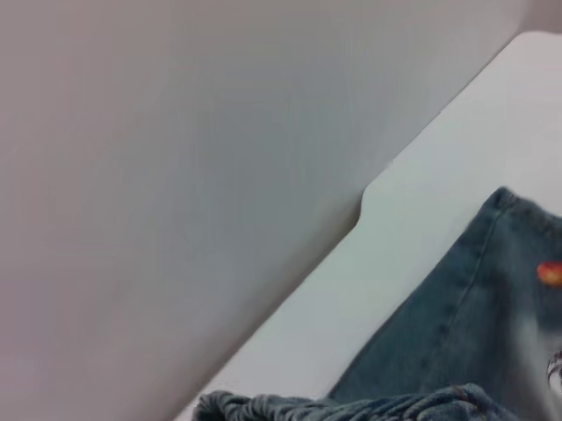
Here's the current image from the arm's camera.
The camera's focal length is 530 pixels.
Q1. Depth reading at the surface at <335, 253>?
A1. approximately 0.52 m

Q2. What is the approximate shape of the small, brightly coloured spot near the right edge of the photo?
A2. The spot appears roughly rounded.

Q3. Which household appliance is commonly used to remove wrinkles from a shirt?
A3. A clothes iron.

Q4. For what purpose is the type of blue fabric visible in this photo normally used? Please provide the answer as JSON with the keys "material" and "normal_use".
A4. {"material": "denim", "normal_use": "making clothing and other durable fabric goods"}

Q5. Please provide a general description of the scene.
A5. The photo shows a tilted view of a smooth, white surface beside a plain, pale grey area. Blue denim-like fabric lies across the lower right, with a bunched part along the bottom edge. A small orange-red spot is visible on the right.

